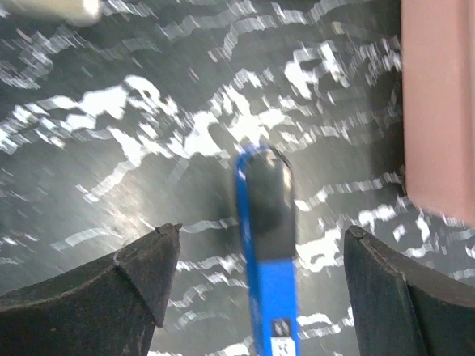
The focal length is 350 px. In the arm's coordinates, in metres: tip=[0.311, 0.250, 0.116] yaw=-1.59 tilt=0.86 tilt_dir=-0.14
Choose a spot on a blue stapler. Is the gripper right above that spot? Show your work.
Blue stapler: at (265, 207)
Where the gripper would land: (250, 220)
Gap right in the image ~ 0.008 m
Gap up in the image ~ 0.007 m
Image right, in the arm's axes = (cos(yaw), sin(yaw)) = (cos(-1.59), sin(-1.59)) = (-0.019, -1.000)
Image up, in the arm's axes = (-sin(yaw), cos(yaw)) = (1.000, -0.019)
Move = gap right * image right + gap up * image up = 0.008 * (-0.019, -1.000) + 0.007 * (1.000, -0.019) = (0.007, -0.008) m
Goal = tip + move = (0.311, 0.250) + (0.007, -0.008) = (0.318, 0.242) m
Length of the move = sqrt(0.007**2 + (-0.008)**2) = 0.011 m
Lined up (within 0.02 m)? 0.011 < 0.02, so yes
